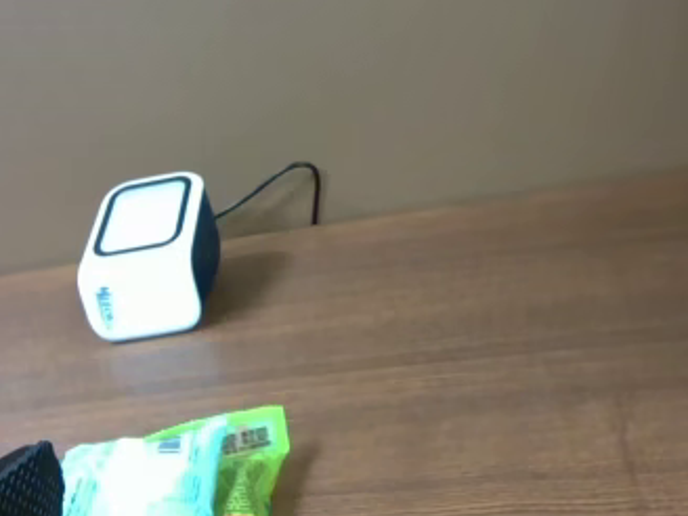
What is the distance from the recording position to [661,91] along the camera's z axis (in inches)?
21.81

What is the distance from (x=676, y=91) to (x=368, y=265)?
300mm

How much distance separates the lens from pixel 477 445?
352 millimetres

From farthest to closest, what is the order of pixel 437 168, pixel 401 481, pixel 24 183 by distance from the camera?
pixel 24 183, pixel 437 168, pixel 401 481

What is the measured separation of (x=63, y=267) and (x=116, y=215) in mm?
168

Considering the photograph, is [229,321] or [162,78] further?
[162,78]

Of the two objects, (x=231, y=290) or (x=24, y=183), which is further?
(x=24, y=183)

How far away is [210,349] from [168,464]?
0.178 m

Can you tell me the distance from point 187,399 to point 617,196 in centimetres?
38.0

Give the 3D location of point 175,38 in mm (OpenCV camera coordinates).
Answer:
(-144, -188, 585)

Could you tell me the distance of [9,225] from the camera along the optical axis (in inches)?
27.35

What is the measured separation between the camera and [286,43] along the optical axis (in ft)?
1.885

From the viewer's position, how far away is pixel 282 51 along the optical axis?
0.579m

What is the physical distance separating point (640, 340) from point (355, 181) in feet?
1.019

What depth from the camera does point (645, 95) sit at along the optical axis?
558mm

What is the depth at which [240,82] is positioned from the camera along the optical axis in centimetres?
59.7

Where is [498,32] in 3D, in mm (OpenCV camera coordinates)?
(128, -186, 548)

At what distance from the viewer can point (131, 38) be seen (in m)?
0.589

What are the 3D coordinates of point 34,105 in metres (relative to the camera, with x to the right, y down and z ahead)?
(-0.280, -0.139, 0.630)

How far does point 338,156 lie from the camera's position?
61.8 centimetres

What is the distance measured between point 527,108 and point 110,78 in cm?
36.8

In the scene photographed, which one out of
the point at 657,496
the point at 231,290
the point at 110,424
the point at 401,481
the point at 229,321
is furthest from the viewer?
the point at 231,290

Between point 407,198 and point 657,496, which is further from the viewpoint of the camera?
point 407,198
